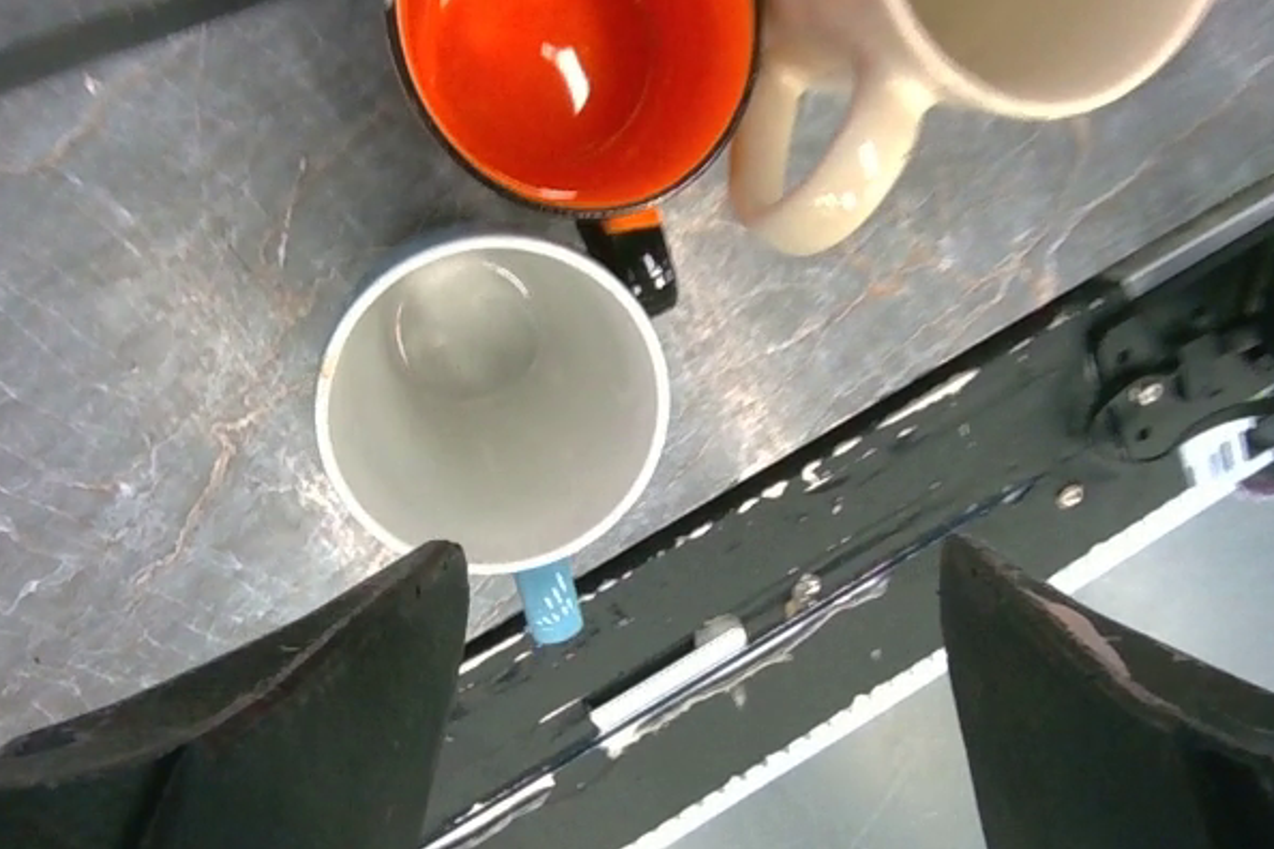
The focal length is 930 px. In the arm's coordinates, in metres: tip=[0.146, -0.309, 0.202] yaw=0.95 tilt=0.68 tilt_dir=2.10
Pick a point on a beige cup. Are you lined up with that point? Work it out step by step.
Beige cup: at (1015, 22)
Going straight down, the gripper lands at: (546, 376)
Error right in the picture ≈ 0.108 m
Error up in the picture ≈ 0.097 m
Picture right, in the arm's axes = (cos(yaw), sin(yaw)) = (cos(0.95), sin(0.95)) = (0.582, 0.813)
Picture up, in the arm's axes = (-sin(yaw), cos(yaw)) = (-0.813, 0.582)
Move = error right · picture right + error up · picture up = 0.108 · (0.582, 0.813) + 0.097 · (-0.813, 0.582) = (-0.016, 0.144) m
Target = tip + move = (0.146, -0.309) + (-0.016, 0.144) = (0.130, -0.165) m
Length of the move = √((-0.016)² + 0.144²) = 0.145 m
Lined up (within 0.02 m)? 0.145 ≥ 0.02, so no
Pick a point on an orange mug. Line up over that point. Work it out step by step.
Orange mug: at (567, 28)
Going straight down, the gripper lands at: (546, 376)
Error right in the picture ≈ 0.015 m
Error up in the picture ≈ 0.105 m
Picture right, in the arm's axes = (cos(yaw), sin(yaw)) = (cos(0.95), sin(0.95)) = (0.582, 0.813)
Picture up, in the arm's axes = (-sin(yaw), cos(yaw)) = (-0.813, 0.582)
Move = error right · picture right + error up · picture up = 0.015 · (0.582, 0.813) + 0.105 · (-0.813, 0.582) = (-0.077, 0.073) m
Target = tip + move = (0.146, -0.309) + (-0.077, 0.073) = (0.069, -0.236) m
Length of the move = √((-0.077)² + 0.073²) = 0.106 m
Lined up before the move (within 0.02 m)? 0.106 ≥ 0.02, so no
